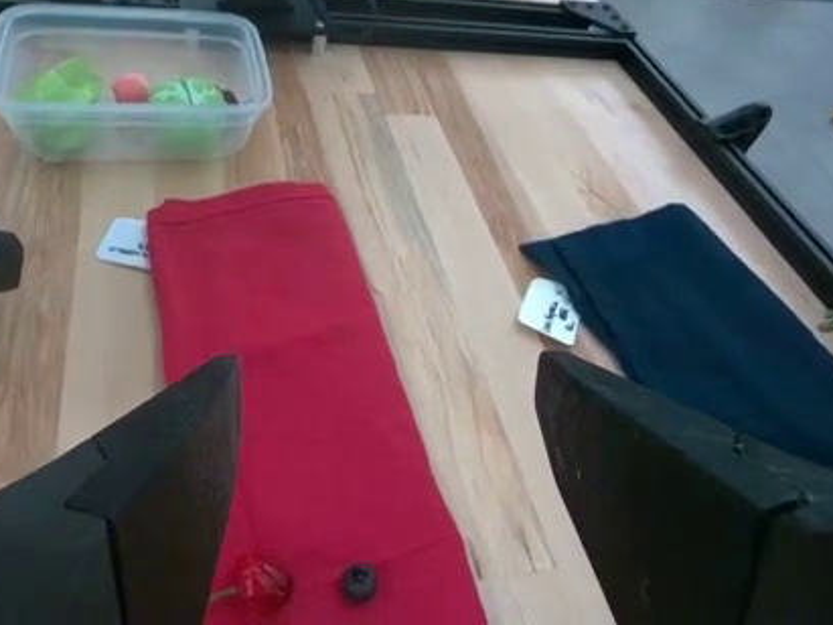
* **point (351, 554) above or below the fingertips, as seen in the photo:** below
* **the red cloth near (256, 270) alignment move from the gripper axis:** 0.052 m left and 0.080 m down
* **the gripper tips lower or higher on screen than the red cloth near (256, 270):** lower
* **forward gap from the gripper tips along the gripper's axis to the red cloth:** 0.252 m
